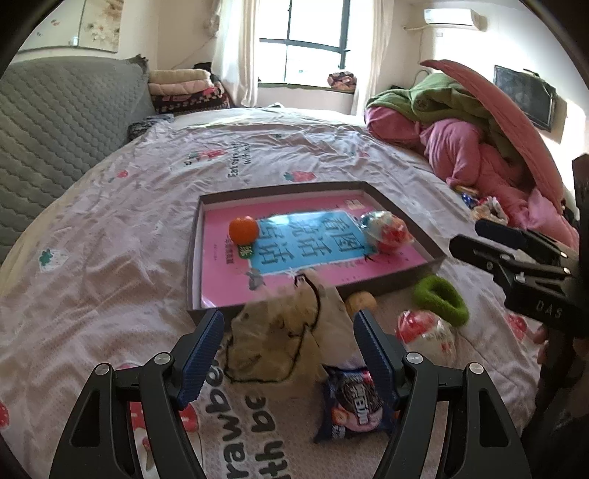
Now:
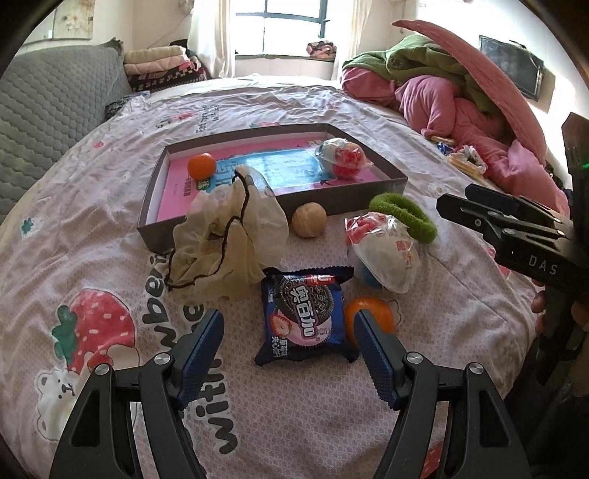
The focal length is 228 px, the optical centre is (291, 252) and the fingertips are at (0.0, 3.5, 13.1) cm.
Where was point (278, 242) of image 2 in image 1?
[342, 346]
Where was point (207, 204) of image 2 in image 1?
[271, 301]
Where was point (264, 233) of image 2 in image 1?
[330, 337]
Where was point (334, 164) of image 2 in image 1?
[380, 241]
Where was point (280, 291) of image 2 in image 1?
[341, 388]
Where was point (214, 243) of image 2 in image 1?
[274, 338]
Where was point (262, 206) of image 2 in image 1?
[329, 312]
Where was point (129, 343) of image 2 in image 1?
[192, 429]
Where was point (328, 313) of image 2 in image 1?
[380, 404]
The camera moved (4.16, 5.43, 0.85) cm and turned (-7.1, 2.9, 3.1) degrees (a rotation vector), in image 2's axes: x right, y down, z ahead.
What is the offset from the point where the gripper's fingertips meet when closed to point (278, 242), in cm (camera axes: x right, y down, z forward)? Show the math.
In image 1: (342, 346)
Lens distortion: too large to triangulate
Depth by eye ~ 15.3 cm
Right of the camera = (x - centre x) * depth / focal length = (278 - 291) * 15.3 / 228 = -0.9 cm
Down from the camera = (y - centre y) * depth / focal length = (242 - 252) * 15.3 / 228 = -0.7 cm
Offset = (right, down, depth) - fingertips = (-0.9, -0.7, 15.3) - (0.0, 3.5, 13.1) = (-0.9, -4.2, 2.2) cm
Between the fingers? no
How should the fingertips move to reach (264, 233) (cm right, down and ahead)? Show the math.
In image 1: (330, 337)
Lens distortion: too large to triangulate
Depth by eye ~ 14.9 cm
Right of the camera = (x - centre x) * depth / focal length = (264 - 291) * 14.9 / 228 = -1.8 cm
Down from the camera = (y - centre y) * depth / focal length = (233 - 252) * 14.9 / 228 = -1.2 cm
Offset = (right, down, depth) - fingertips = (-1.8, -1.2, 14.9) - (0.0, 3.5, 13.1) = (-1.8, -4.7, 1.8) cm
Between the fingers? no
